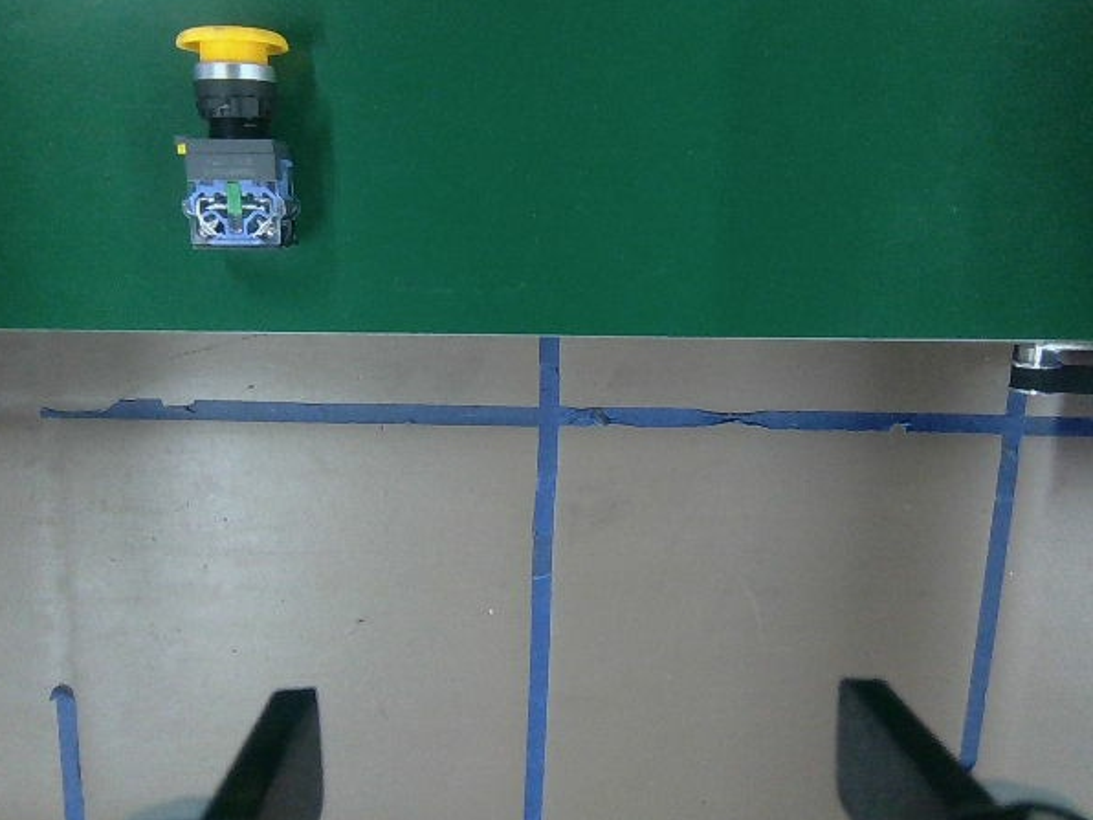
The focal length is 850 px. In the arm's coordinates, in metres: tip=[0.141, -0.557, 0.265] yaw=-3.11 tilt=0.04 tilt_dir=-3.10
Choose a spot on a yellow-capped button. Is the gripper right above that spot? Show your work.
Yellow-capped button: pixel (239, 44)
Where the gripper would land: (519, 456)
Gap right in the picture ≈ -0.102 m
Gap up in the picture ≈ 0.171 m
Picture right, in the arm's axes = (cos(yaw), sin(yaw)) = (cos(-3.11), sin(-3.11)) = (-1.000, -0.032)
Picture up, in the arm's axes = (-sin(yaw), cos(yaw)) = (0.032, -1.000)
Move = gap right × picture right + gap up × picture up = -0.102 × (-1.000, -0.032) + 0.171 × (0.032, -1.000) = (0.107, -0.168) m
Goal = tip + move = (0.141, -0.557) + (0.107, -0.168) = (0.248, -0.725) m
Distance to move = √(0.107² + (-0.168)²) = 0.199 m
Lined up (within 0.02 m)? 0.199 ≥ 0.02, so no
